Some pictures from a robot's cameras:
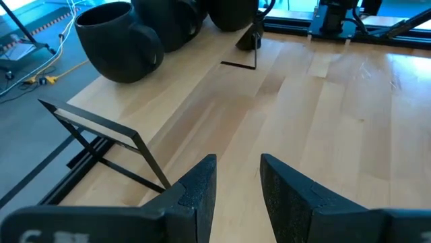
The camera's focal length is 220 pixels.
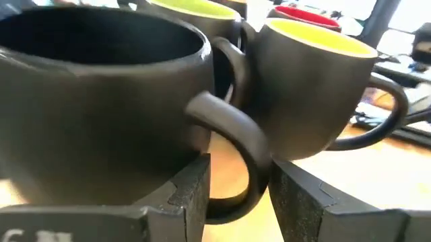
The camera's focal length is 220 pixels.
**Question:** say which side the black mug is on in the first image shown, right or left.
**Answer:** left

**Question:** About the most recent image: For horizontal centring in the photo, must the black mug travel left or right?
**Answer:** left

